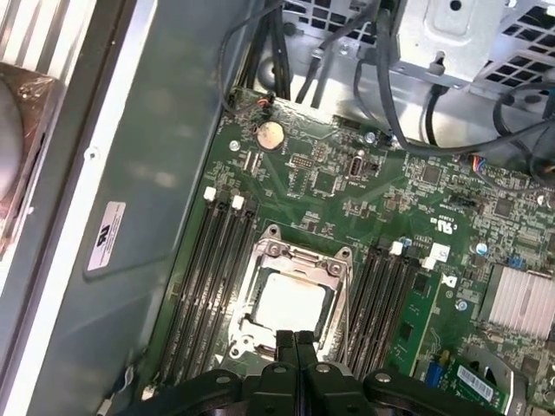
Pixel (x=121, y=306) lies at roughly 7.4 inches from the camera.
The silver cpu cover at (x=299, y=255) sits 9.7 inches from the camera.
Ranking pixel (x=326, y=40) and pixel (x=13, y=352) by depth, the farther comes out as pixel (x=326, y=40).
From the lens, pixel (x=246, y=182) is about 10.1 inches away.
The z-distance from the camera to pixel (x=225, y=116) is 10.1 inches.
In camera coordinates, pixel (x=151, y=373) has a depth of 9.9 inches.
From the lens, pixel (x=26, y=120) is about 10.8 inches away.
